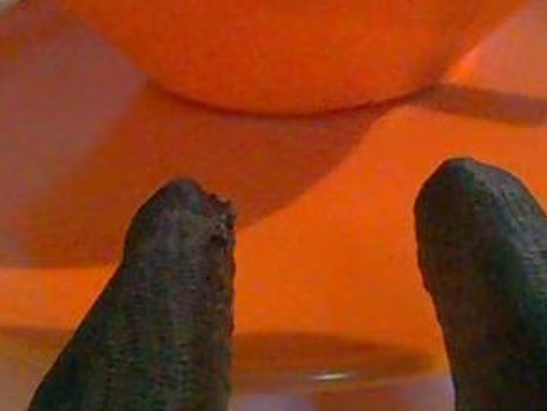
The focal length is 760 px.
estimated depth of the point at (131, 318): 3 in
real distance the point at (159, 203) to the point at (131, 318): 1 in
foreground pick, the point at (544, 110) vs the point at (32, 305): the point at (32, 305)
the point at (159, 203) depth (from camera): 4 in
